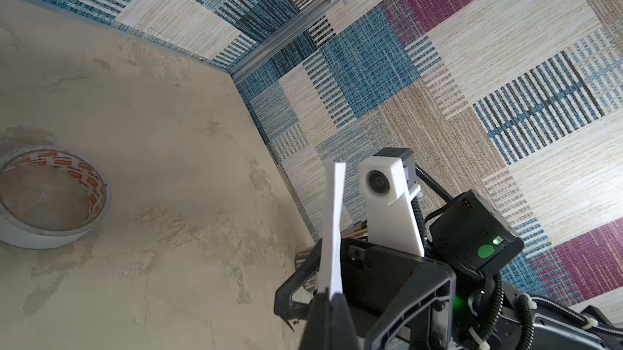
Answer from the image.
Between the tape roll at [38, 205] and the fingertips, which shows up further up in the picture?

the tape roll at [38, 205]

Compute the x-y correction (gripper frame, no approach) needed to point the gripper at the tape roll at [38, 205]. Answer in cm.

27.4 left / 7.6 down

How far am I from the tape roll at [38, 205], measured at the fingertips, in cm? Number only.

32.4

